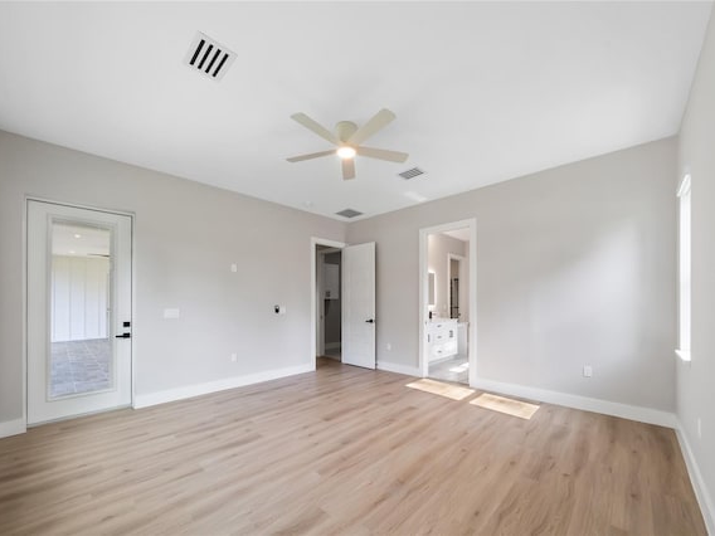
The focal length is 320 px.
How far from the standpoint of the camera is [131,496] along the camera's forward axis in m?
2.19

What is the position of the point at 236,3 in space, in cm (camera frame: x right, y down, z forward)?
(-67, -147, 179)

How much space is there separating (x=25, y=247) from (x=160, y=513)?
303 centimetres

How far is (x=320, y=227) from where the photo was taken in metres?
6.11

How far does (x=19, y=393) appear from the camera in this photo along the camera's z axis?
10.4ft

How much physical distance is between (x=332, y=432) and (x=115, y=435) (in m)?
2.09

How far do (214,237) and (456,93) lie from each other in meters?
3.64

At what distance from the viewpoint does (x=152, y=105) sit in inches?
107

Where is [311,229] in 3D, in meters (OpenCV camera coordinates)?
(-0.84, -0.71, 5.95)

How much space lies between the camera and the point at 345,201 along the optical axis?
210 inches

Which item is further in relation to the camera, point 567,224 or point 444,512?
point 567,224

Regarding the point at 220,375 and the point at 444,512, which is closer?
the point at 444,512

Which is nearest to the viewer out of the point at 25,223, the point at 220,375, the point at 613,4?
the point at 613,4

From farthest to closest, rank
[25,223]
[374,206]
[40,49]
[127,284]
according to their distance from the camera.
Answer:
[374,206]
[127,284]
[25,223]
[40,49]

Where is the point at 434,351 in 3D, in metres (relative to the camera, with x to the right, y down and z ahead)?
(1.49, 1.61, 6.17)

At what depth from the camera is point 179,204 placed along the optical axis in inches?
170

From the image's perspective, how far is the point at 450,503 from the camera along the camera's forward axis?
2098 mm

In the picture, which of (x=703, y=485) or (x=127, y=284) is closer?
(x=703, y=485)

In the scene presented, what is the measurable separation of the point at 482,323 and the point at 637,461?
2.17 m

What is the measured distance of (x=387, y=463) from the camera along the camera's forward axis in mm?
2596

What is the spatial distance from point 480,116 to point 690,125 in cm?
161

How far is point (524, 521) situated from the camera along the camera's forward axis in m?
1.92

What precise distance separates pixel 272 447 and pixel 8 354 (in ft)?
8.99
